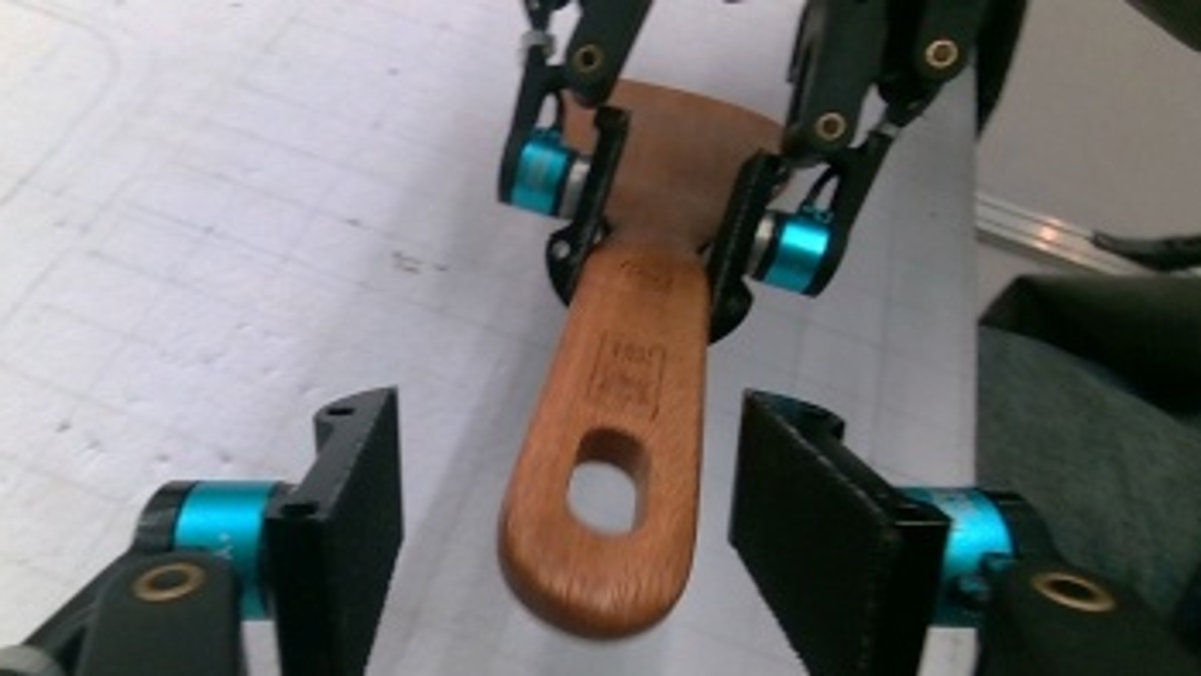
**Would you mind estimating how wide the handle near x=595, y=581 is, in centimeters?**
2.1 centimeters

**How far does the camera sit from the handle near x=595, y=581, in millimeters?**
95 millimeters

